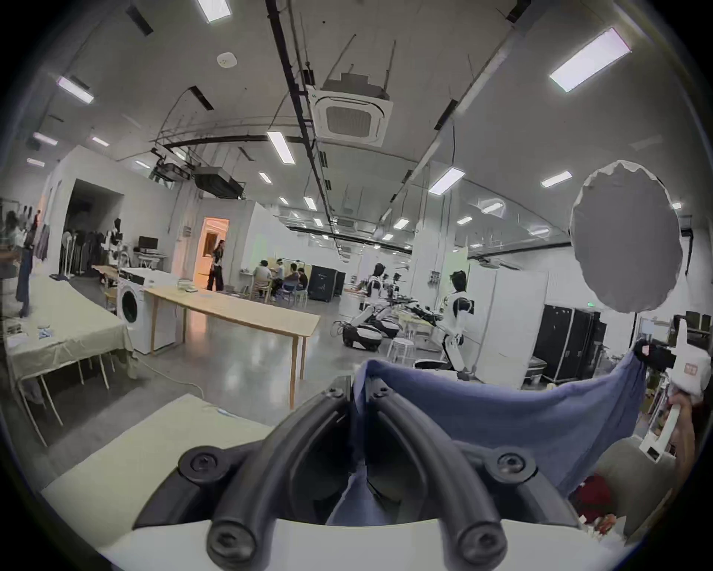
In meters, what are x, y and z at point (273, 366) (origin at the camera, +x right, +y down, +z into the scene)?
(-1.024, 0.983, 2.342)

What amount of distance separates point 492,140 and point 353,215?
5982mm

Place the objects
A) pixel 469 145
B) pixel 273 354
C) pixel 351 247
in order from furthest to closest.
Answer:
pixel 351 247
pixel 469 145
pixel 273 354

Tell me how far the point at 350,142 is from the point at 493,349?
631.0 centimetres

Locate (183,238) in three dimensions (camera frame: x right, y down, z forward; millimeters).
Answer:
(-5803, -1593, 5395)

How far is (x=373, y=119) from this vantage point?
2157 mm

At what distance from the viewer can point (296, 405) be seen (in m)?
1.677

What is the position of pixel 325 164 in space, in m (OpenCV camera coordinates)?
(-1.127, -4.435, 6.846)

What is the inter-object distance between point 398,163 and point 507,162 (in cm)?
332.3

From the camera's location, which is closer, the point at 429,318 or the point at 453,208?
the point at 429,318

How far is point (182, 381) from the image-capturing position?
1387 millimetres

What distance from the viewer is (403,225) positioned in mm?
7010

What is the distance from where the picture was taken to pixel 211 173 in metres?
4.376

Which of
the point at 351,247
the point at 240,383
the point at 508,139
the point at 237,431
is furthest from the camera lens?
the point at 351,247

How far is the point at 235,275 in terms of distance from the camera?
19.563 ft

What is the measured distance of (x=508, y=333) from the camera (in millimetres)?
2422

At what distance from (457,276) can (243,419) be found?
2.436 m

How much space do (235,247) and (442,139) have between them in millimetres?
6338

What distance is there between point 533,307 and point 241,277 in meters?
7.161

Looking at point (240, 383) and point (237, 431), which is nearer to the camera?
point (237, 431)

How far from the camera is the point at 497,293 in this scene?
110.13 inches

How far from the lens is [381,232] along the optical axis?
321.35 inches

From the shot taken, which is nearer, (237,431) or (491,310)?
(237,431)
